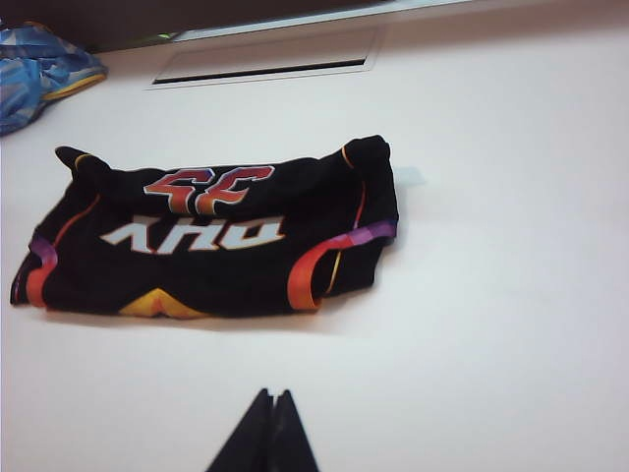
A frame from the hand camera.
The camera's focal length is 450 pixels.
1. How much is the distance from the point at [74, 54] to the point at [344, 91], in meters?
Roughly 0.567 metres.
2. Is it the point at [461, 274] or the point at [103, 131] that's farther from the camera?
It would be the point at [103, 131].
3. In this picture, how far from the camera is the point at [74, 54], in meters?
Estimated at 0.831 metres.
